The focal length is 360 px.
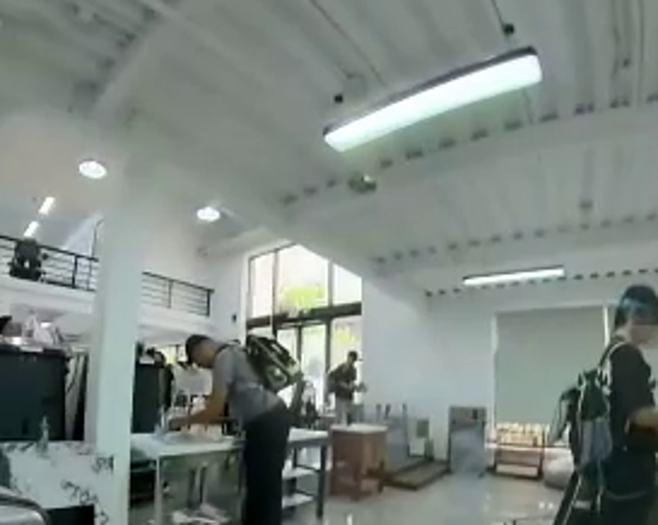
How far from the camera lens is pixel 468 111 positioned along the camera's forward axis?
2.397 m

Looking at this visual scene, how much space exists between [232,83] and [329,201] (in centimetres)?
133.7

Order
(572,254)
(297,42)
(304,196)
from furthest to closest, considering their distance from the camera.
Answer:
(572,254), (304,196), (297,42)

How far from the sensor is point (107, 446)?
1558mm

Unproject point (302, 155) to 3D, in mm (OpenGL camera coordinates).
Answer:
(-188, 822, -2853)

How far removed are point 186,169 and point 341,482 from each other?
3397mm

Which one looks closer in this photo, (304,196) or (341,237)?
(304,196)

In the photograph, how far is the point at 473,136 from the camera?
260.8cm

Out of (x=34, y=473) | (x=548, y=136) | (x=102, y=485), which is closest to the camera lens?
(x=34, y=473)

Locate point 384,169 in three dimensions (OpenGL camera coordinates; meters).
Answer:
(0.437, 0.732, -2.979)

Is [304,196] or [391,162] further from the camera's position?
[304,196]

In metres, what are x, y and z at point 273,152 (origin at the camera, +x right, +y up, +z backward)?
(-0.401, 0.844, -2.817)

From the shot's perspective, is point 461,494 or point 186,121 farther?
point 461,494

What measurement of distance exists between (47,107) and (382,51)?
6.090 feet

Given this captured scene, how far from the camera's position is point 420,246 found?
441.0cm

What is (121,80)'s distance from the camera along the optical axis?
175.4cm

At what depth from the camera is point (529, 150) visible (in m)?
2.398

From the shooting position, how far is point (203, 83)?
6.902 feet

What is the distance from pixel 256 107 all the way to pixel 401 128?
3.175 ft

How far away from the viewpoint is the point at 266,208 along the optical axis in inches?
128.63

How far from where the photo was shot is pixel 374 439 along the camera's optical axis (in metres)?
3.645

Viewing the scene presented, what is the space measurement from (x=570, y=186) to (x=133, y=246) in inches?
135.31

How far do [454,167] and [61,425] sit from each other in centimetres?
310.9
